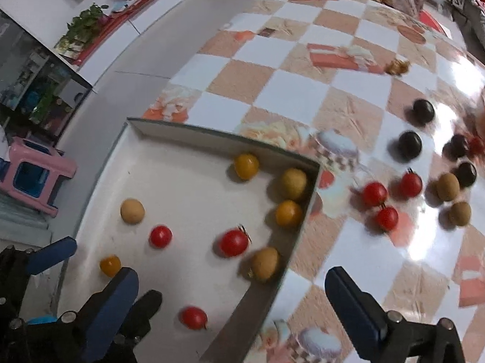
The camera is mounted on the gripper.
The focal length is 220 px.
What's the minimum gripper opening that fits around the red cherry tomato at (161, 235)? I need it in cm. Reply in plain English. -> About 2.0cm.
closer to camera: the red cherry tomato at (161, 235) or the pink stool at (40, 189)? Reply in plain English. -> The red cherry tomato sits closer.
